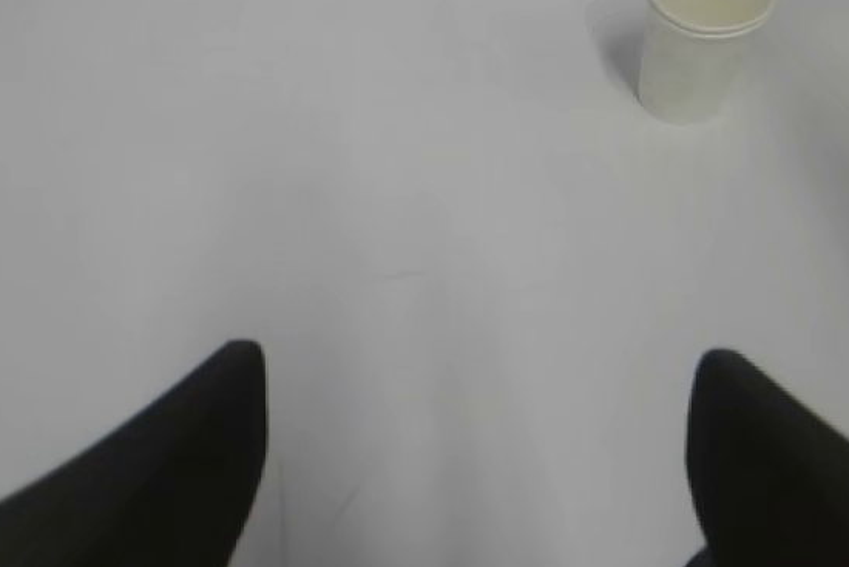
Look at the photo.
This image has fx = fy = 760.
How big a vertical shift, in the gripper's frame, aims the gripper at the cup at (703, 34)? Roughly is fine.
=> 3 millimetres up
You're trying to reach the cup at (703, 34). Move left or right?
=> Right
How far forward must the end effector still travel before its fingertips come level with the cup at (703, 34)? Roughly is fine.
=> About 319 millimetres
